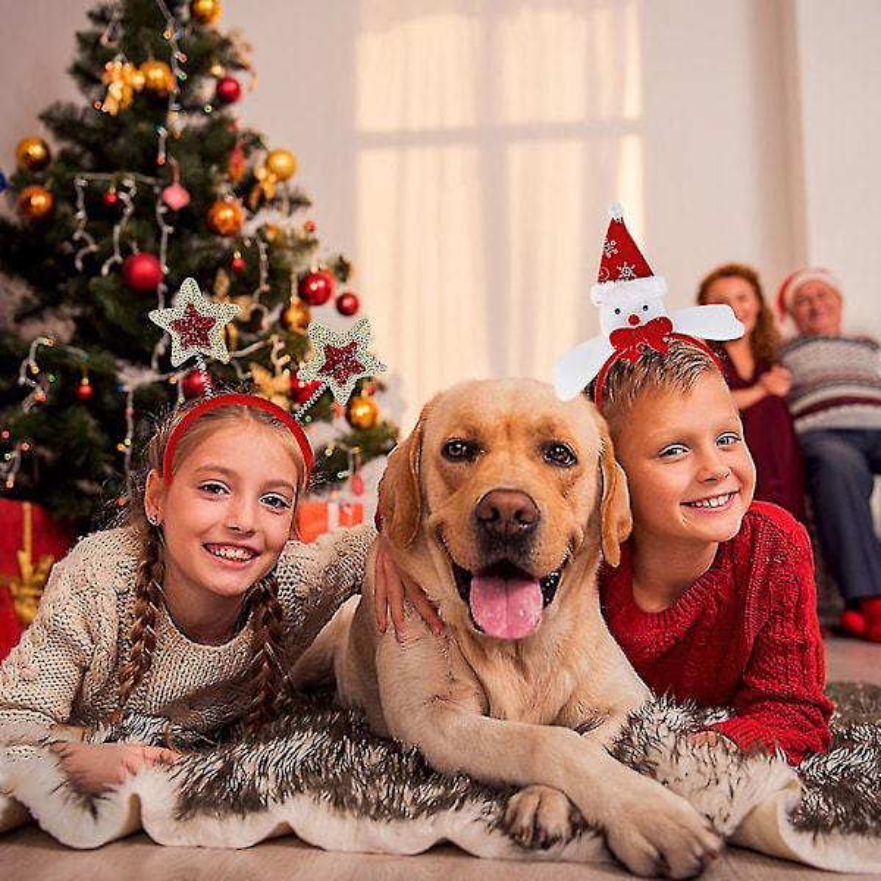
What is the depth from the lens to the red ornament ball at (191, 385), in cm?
347.0
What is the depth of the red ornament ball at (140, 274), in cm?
336.1
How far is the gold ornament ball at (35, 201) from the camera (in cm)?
343.4
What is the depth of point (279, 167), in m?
3.87
